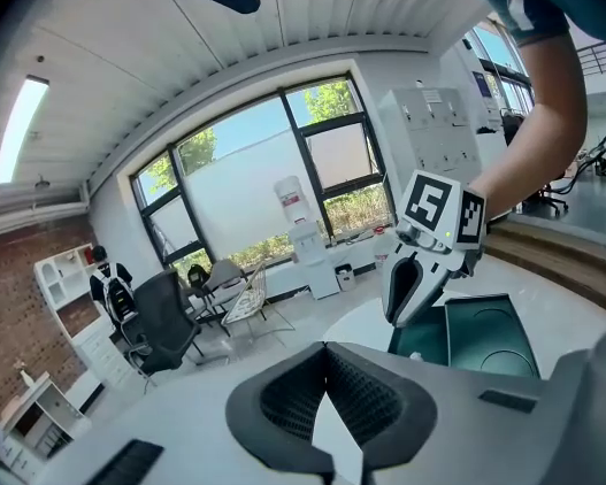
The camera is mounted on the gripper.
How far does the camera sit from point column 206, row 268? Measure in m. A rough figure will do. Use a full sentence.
Seen from the camera, point column 206, row 268 lies at a depth of 3.1 m.
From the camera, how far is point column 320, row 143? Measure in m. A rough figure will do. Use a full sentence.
The z-distance from the camera to point column 320, row 143 is 2.6 m.
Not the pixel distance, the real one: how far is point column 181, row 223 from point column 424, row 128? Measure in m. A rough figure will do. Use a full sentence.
Between point column 181, row 223 and point column 424, row 128, the distance is 4.1 m.
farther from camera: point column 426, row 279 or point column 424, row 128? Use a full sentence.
Between point column 426, row 279 and point column 424, row 128, the more distant from the lens is point column 424, row 128.
